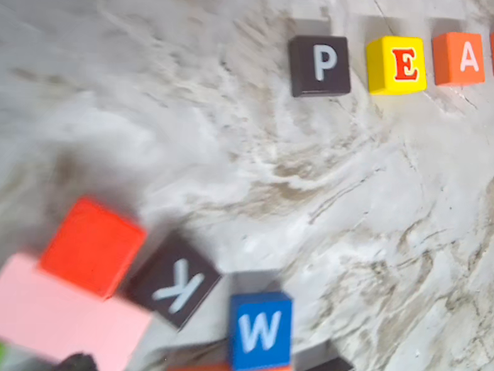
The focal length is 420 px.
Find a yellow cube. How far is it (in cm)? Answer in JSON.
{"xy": [395, 53], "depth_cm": 24.0}
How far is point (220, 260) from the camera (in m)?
0.211
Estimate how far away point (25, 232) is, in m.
0.178
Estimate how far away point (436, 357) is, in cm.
26.4
